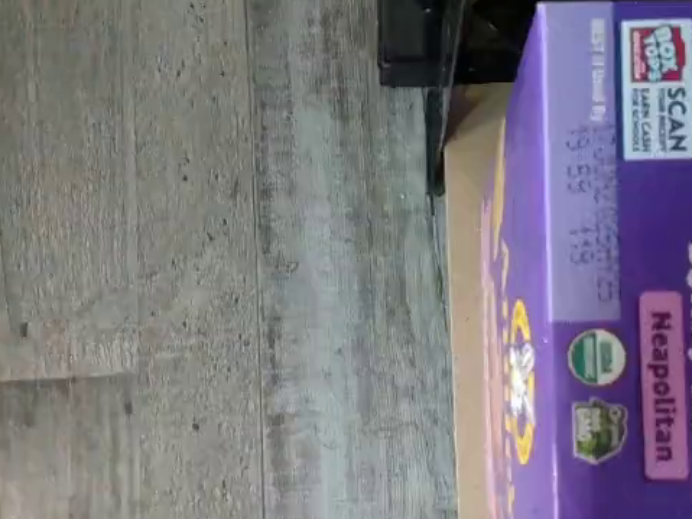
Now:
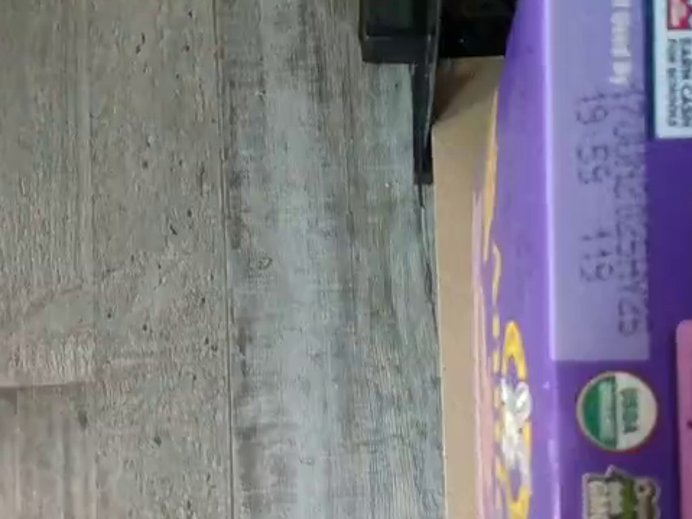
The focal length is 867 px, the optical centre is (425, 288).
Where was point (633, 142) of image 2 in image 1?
[607, 163]
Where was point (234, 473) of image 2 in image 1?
[265, 456]
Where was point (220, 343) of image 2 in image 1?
[251, 338]
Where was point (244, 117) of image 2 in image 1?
[274, 136]
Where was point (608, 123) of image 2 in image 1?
[590, 149]
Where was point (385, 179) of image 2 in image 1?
[400, 191]
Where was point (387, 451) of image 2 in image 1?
[402, 437]
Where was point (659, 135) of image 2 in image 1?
[626, 157]
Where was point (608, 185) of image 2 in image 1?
[590, 194]
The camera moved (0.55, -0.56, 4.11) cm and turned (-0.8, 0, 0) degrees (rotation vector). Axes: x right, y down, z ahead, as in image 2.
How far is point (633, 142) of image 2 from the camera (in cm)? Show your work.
Same point in image 1: (607, 163)
Lens distortion: small
With the camera's turn undone = (607, 163) rotated by (0.8, 0, 0) degrees = (607, 151)
Parallax in x = 607 - 633 = -26 px
Pixels from centre = 607 - 425 = 182 px
Depth = (focal length × move right - pixels from centre × move ahead) / parallax = (867 × 0.55 - 182 × 4.11) / (-26) = (476.85 - 748.02) / (-26) = -271.17 / (-26) = 10.4 cm
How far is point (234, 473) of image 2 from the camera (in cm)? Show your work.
Same point in image 1: (265, 456)
Lens distortion: small
With the camera's turn undone = (265, 456) rotated by (0.8, 0, 0) degrees = (265, 443)
Parallax in x = 265 - 234 = 31 px
Pixels from centre = 265 - 425 = -160 px
Depth = (focal length × move right - pixels from centre × move ahead) / parallax = (867 × 0.55 - (-160) × 4.11) / 31 = (476.85 - (-657.6)) / 31 = 1134.45 / 31 = 36.6 cm
